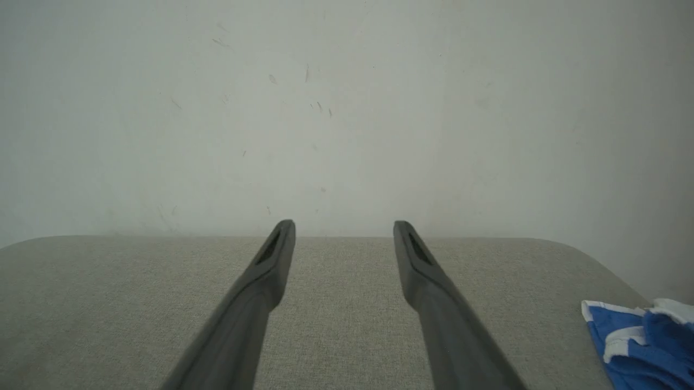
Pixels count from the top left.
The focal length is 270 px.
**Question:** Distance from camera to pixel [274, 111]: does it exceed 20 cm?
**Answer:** Yep

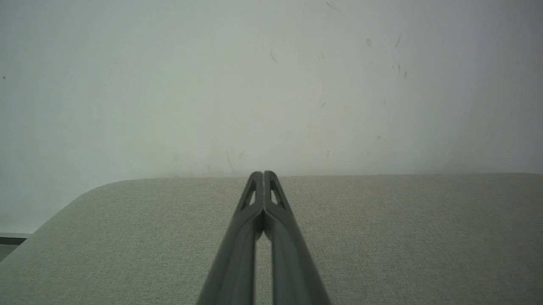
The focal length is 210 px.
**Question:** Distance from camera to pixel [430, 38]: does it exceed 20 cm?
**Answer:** Yep

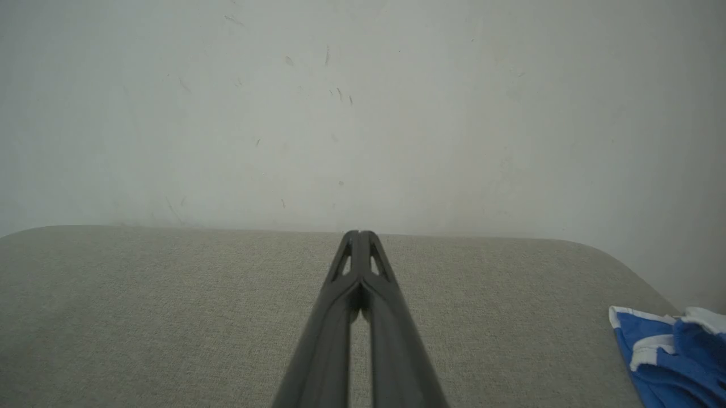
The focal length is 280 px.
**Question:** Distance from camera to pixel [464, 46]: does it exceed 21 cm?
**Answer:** Yep

